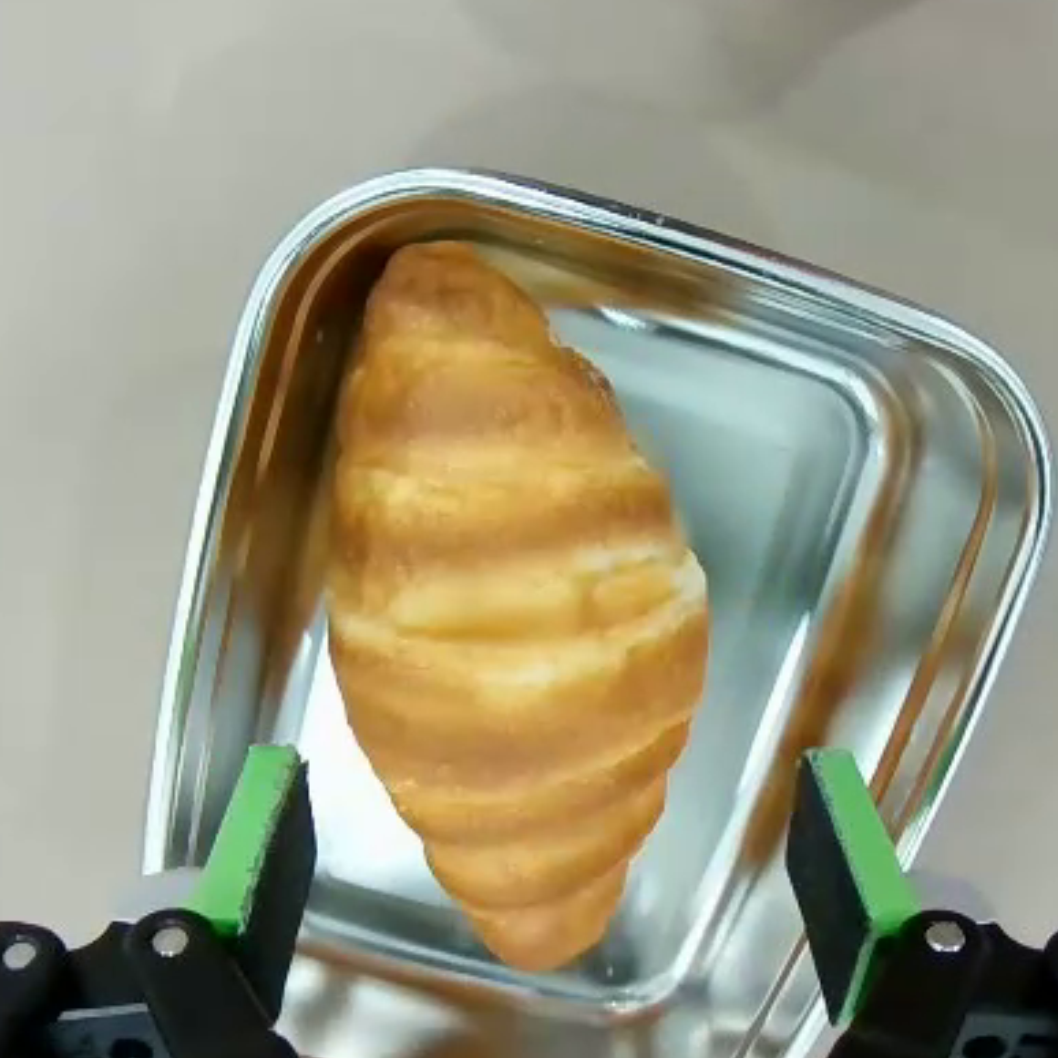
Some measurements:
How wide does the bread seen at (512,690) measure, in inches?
2.6 in
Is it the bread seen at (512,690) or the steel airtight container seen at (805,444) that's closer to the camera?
I'd say the bread.
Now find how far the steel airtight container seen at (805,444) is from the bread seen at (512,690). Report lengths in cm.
About 7.7 cm, straight-line.
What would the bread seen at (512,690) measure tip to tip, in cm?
My estimate is 10.8 cm.
